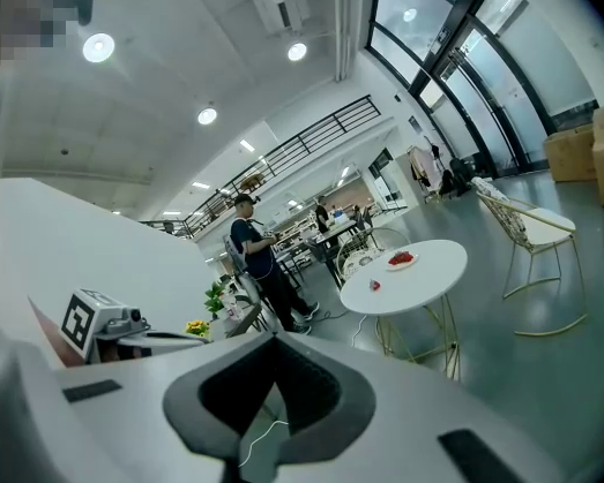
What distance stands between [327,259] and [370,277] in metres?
1.875

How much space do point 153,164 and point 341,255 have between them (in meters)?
6.260

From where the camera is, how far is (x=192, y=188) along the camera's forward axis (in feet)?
17.540

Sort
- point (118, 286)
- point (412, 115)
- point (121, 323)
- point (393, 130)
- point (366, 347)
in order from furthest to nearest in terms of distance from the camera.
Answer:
point (393, 130) → point (412, 115) → point (118, 286) → point (366, 347) → point (121, 323)

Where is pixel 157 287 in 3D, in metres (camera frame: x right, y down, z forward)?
(-2.284, 0.724, 2.162)

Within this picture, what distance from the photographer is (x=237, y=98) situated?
156.12 inches

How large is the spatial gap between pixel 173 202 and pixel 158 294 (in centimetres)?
470.7

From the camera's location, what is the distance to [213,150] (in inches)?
189.93

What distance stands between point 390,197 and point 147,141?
7.889 m

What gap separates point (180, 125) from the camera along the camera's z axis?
3.733m

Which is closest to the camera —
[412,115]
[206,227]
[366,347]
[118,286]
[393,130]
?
[366,347]

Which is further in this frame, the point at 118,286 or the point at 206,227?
the point at 206,227

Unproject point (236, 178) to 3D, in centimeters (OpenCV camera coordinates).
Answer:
(-210.3, -210.7, 527.8)

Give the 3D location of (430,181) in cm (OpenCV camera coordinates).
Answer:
(325.0, -152.1, 389.0)

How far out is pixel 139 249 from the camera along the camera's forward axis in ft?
7.247

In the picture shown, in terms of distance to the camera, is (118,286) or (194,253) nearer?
(118,286)

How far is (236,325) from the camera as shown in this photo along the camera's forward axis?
1.051 metres

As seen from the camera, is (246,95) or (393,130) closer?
(246,95)

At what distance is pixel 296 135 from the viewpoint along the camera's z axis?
489.7cm

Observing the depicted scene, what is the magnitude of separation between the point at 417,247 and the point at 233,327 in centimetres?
115.7

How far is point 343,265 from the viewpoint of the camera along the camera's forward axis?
1337 mm

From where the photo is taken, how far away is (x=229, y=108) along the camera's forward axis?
13.425 ft

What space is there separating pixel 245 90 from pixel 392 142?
4.643 meters
